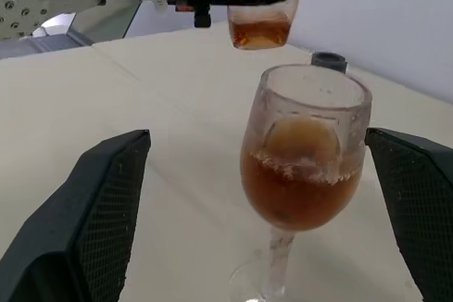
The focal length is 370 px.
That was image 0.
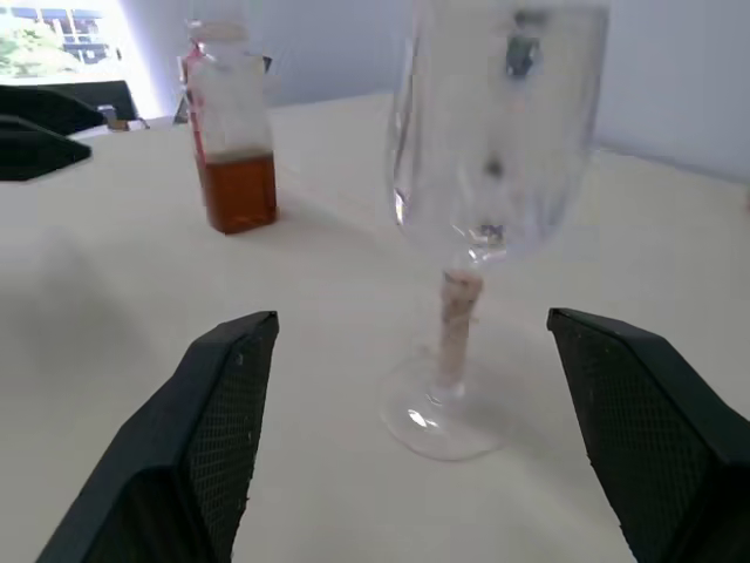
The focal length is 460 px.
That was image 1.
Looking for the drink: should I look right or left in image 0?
right
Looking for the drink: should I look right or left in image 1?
left
